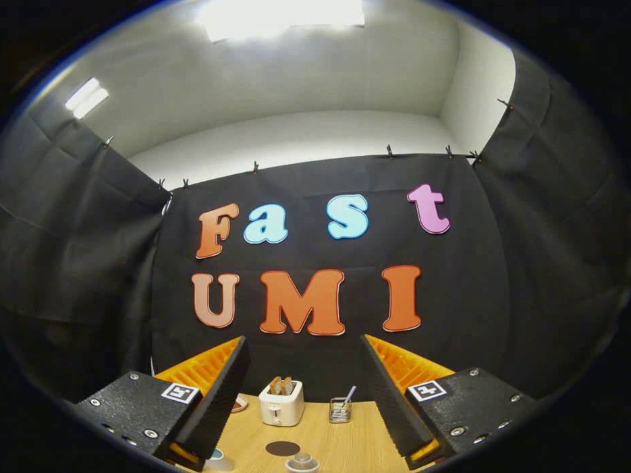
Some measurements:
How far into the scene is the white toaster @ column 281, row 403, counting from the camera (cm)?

45.7 cm or so.

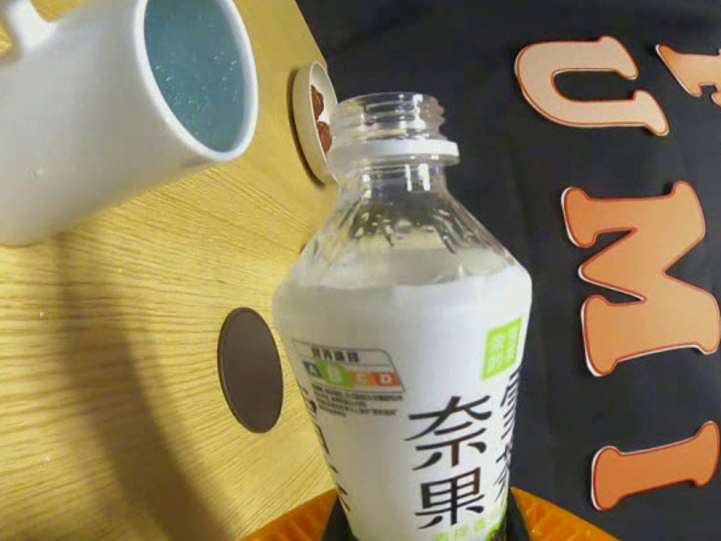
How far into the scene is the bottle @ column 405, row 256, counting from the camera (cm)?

8.0 cm or so.

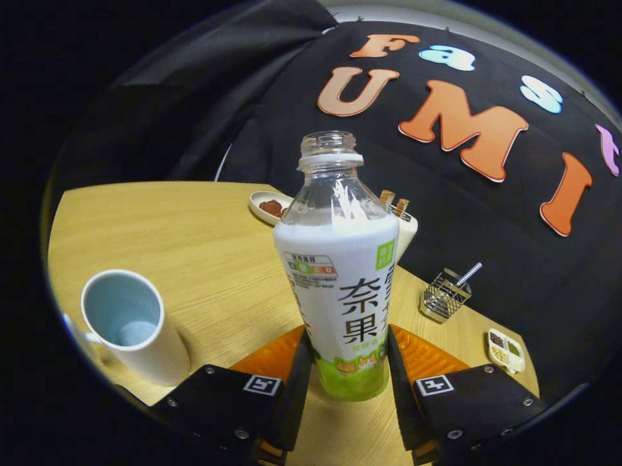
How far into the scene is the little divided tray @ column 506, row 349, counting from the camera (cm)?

23.2 cm or so.

